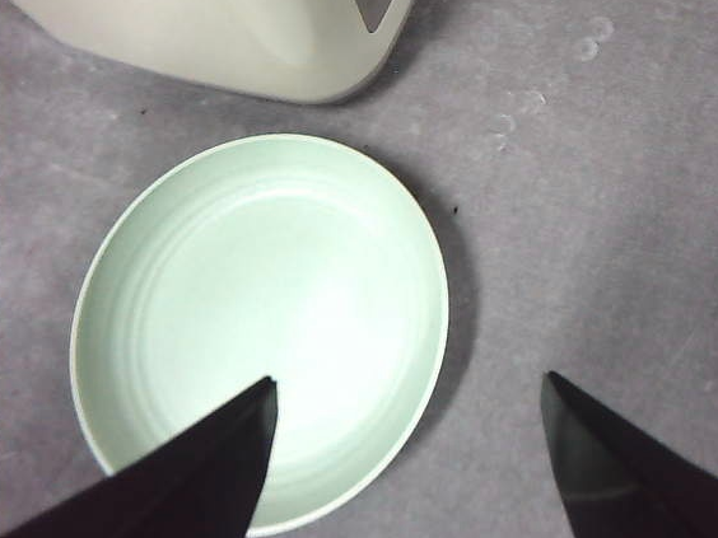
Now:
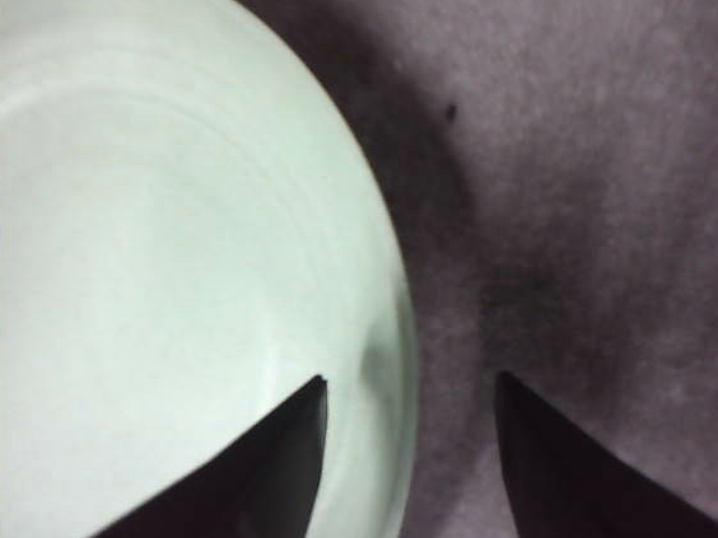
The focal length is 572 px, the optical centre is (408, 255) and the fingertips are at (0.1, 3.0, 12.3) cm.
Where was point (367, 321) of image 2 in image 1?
[430, 297]
